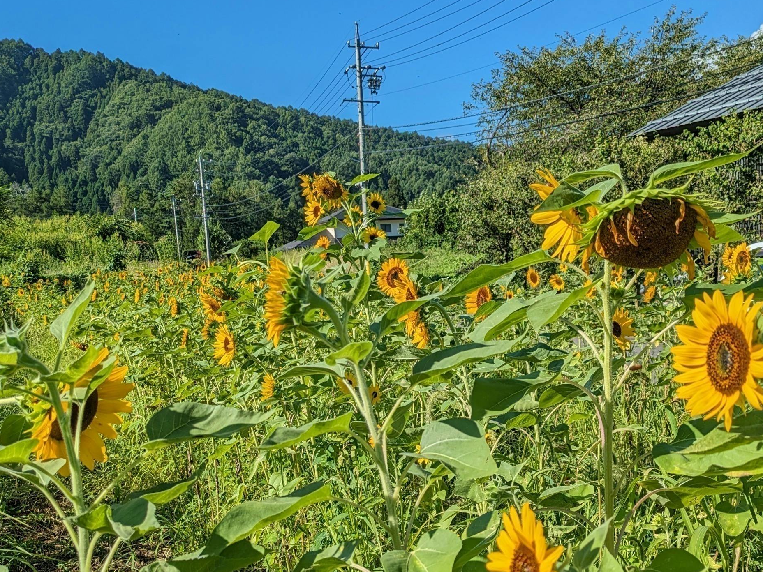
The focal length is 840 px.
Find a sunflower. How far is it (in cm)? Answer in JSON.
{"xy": [721, 357], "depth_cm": 107.4}
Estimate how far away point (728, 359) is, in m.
1.058
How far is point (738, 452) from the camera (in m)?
1.046
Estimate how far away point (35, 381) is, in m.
1.112
